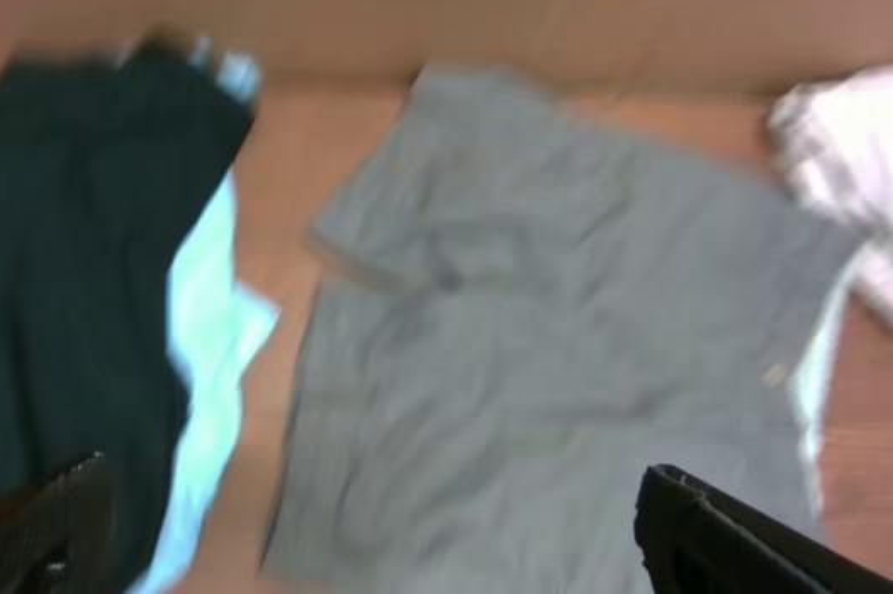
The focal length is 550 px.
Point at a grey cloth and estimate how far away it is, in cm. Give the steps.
Pixel: (571, 347)
Opposite edges: (313, 315), (782, 385)
Size in the image = sqrt((782 - 313)^2 + (385 - 315)^2) = 474 px
True size: about 47.6 cm
Distance from the camera = focal length * true size / size in the image = 550 * 47.6 / 474 = 55.2 cm
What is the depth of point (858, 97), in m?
0.590
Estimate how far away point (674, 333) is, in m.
0.561
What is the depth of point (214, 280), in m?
0.535
